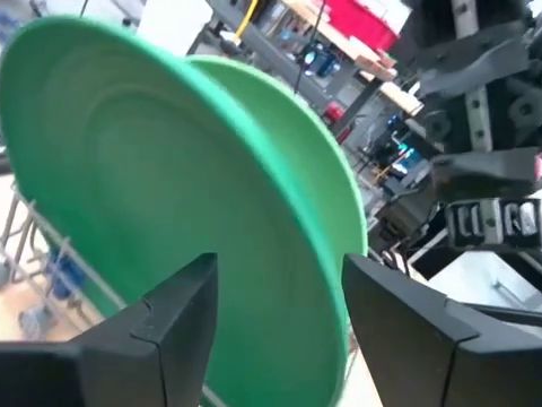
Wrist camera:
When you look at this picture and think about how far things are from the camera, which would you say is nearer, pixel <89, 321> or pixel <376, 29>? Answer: Pixel <89, 321>.
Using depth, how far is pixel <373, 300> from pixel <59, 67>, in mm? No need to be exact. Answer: 182 millimeters.
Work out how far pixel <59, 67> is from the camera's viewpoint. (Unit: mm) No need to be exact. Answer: 176 millimeters.
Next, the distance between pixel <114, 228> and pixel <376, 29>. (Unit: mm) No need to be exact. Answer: 2598 millimeters.
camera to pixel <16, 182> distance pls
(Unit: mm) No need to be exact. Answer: 245 millimeters.
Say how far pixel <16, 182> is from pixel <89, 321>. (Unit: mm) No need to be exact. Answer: 146 millimeters.
